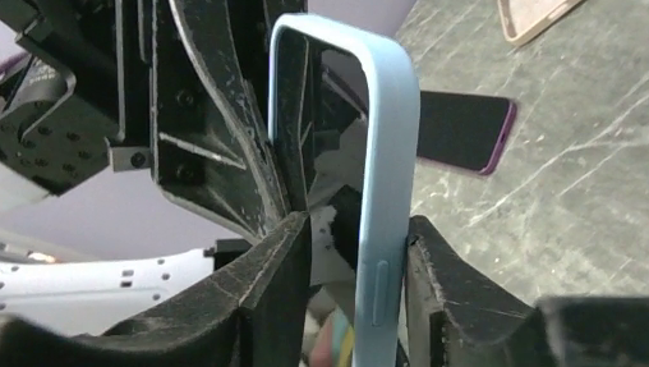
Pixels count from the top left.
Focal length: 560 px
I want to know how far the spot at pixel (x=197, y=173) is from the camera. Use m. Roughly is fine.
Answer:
Approximately 0.22 metres.
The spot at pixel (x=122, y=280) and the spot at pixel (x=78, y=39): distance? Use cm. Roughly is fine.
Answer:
About 24 centimetres, straight-line.
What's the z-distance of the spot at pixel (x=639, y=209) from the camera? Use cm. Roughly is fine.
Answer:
Estimated at 34 centimetres.
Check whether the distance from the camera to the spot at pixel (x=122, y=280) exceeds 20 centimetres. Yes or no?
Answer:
Yes
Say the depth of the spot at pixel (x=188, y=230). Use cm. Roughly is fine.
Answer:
Roughly 80 centimetres from the viewpoint.
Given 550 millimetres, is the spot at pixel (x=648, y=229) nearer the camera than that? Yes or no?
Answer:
Yes
